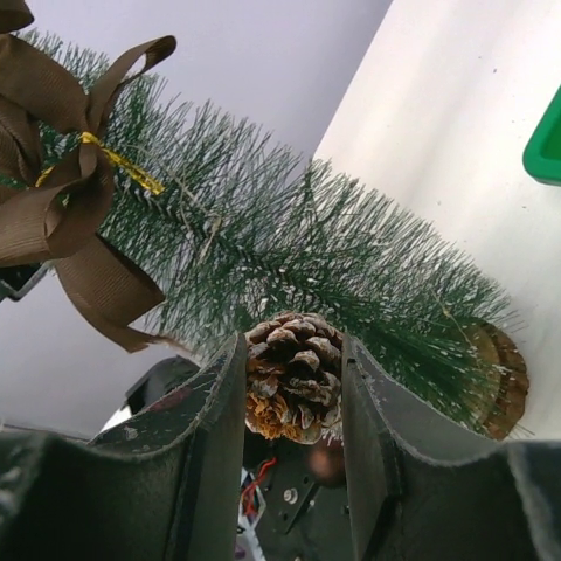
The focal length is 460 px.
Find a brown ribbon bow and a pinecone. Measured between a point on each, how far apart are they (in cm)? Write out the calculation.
Brown ribbon bow: pixel (18, 88), depth ≈ 15.6 cm
Pinecone: pixel (292, 347), depth ≈ 13.8 cm
Difference across the image ≈ 12.9 cm
Depth difference = 15.6 - 13.8 = 1.8 cm
Distance = √(difference across the image² + depth difference²) = √(12.9² + 1.8²) = 13.0 cm
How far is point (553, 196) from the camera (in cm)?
32.4
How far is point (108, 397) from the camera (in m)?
0.733
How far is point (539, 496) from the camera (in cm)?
3.2
